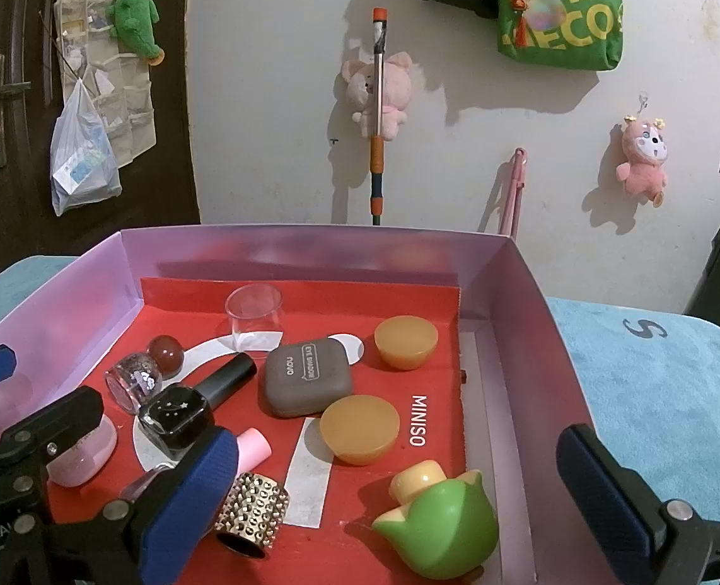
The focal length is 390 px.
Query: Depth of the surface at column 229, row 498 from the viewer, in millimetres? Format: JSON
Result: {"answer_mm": 134}
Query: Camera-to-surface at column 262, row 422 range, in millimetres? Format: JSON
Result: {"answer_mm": 199}
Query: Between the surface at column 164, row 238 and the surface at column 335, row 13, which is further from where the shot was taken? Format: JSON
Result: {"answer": "surface at column 335, row 13"}
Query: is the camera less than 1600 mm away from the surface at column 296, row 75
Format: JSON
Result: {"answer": true}
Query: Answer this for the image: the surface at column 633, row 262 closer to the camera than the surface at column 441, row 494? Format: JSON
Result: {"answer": false}
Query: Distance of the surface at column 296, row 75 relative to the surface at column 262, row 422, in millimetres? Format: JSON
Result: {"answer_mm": 1100}
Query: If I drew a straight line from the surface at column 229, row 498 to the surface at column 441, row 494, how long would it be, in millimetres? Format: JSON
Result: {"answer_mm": 85}
